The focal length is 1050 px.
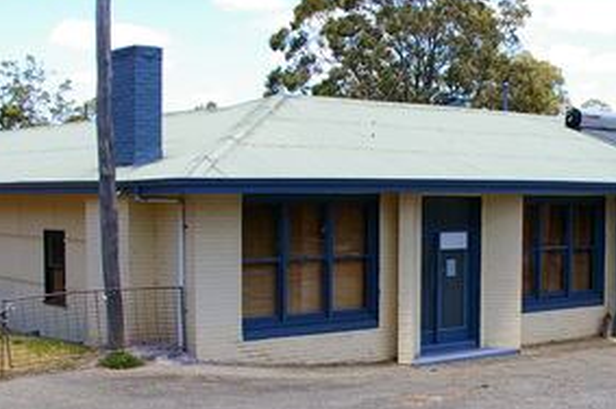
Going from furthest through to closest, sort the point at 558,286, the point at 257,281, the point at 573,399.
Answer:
the point at 558,286 > the point at 257,281 > the point at 573,399

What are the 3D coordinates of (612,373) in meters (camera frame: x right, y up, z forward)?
(4.64, -2.57, 15.56)

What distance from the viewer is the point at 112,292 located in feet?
49.8

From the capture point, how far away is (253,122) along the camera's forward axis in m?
18.3

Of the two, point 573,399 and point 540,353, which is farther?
point 540,353

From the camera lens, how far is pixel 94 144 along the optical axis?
71.0 feet

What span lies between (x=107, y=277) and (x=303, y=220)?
9.94ft

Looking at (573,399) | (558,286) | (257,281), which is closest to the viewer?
(573,399)

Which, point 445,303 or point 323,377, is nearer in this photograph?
point 323,377

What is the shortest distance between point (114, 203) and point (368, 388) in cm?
460

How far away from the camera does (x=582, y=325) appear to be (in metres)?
19.5

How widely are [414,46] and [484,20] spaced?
3.17 m

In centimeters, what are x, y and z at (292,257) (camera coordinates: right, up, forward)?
(-22, -82, 1607)

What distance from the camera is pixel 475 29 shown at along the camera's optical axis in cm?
4446

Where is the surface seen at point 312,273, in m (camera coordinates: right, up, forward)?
(0.08, -1.07, 16.32)

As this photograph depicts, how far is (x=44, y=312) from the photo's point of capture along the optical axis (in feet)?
62.2

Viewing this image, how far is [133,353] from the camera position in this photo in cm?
1533

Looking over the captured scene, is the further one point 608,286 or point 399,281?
point 608,286

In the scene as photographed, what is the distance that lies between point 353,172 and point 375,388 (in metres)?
3.41

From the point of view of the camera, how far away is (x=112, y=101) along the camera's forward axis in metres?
16.4

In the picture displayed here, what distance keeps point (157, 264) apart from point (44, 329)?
335 cm

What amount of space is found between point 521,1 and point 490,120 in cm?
2617

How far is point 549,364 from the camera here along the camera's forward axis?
16.5 meters
